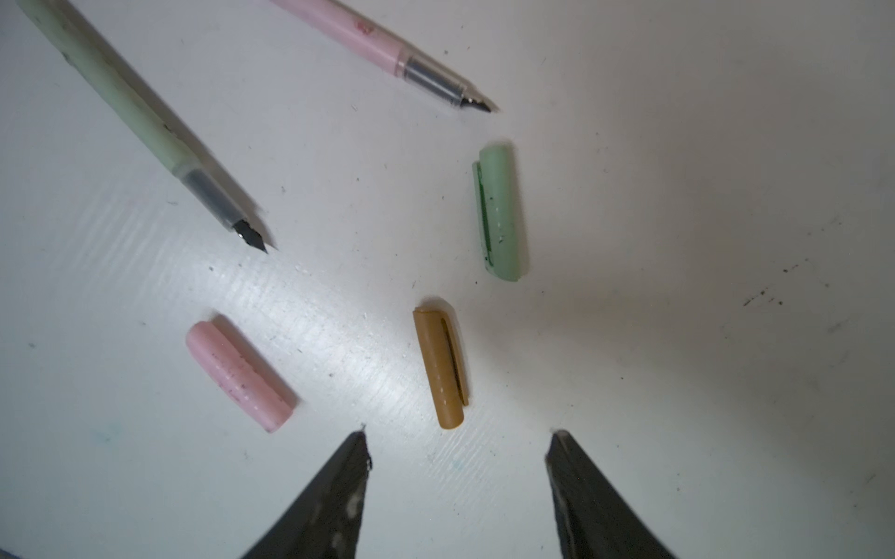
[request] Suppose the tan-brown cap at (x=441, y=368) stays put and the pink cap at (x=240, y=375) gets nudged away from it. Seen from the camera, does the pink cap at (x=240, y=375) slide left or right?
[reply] Left.
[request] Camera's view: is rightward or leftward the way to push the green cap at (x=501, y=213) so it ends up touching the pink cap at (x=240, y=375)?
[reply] Leftward.
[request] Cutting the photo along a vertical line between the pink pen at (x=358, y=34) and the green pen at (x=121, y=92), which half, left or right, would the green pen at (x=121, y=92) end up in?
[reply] Left.
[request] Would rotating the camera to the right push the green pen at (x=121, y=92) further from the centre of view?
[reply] Yes.
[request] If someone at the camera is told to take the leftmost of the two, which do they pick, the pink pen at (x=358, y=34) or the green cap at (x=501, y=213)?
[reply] The pink pen.
